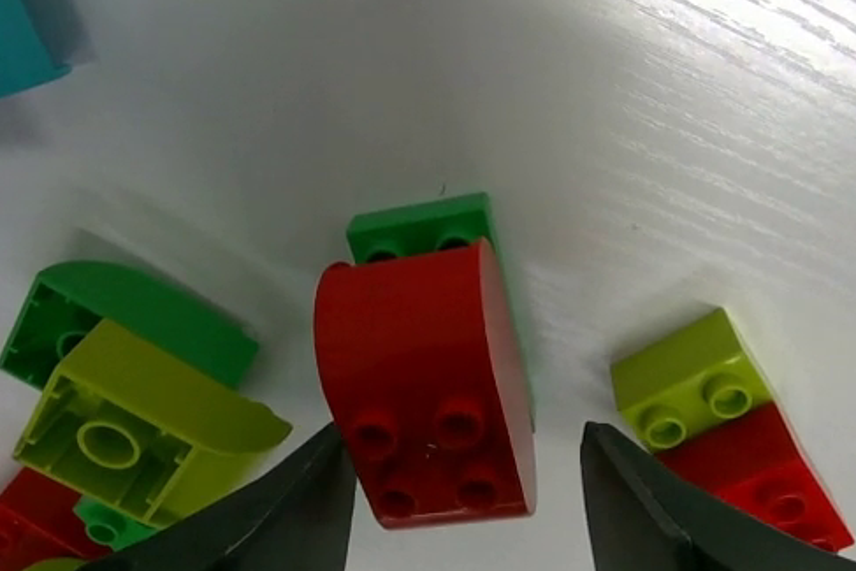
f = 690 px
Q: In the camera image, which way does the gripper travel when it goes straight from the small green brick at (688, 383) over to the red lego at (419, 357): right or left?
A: left
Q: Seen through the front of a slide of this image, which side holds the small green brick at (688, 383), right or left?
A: right
